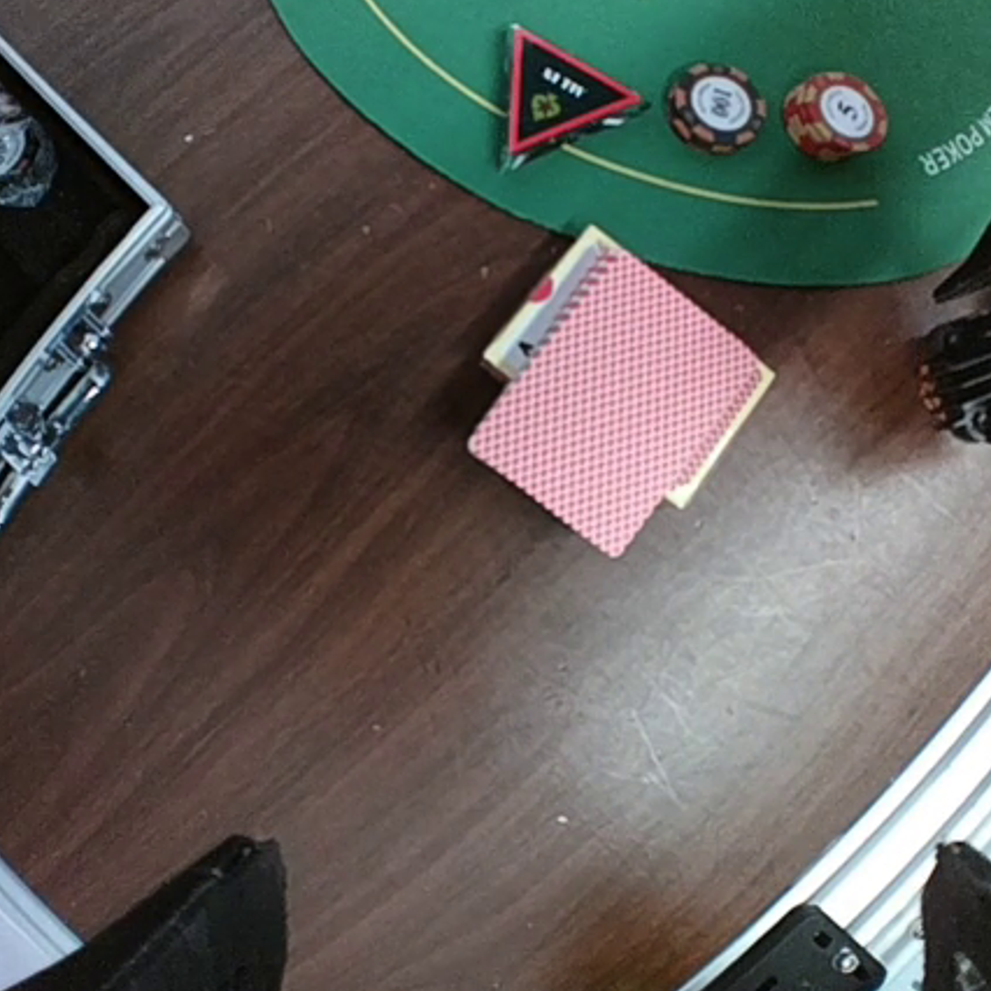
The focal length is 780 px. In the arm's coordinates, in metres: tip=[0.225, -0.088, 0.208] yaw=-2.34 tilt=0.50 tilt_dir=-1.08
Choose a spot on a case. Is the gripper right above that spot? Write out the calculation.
Case: pixel (61, 354)
Where the gripper would land: (512, 656)
Error right in the picture ≈ -0.164 m
Error up in the picture ≈ 0.107 m
Picture right, in the arm's axes = (cos(yaw), sin(yaw)) = (cos(-2.34), sin(-2.34)) = (-0.696, -0.718)
Picture up, in the arm's axes = (-sin(yaw), cos(yaw)) = (0.718, -0.696)
Move = error right × picture right + error up × picture up = -0.164 × (-0.696, -0.718) + 0.107 × (0.718, -0.696) = (0.191, 0.043) m
New position = tip + move = (0.225, -0.088) + (0.191, 0.043) = (0.416, -0.045) m
Length of the move = √(0.191² + 0.043²) = 0.196 m
Lined up (within 0.02 m)? 0.196 ≥ 0.02, so no
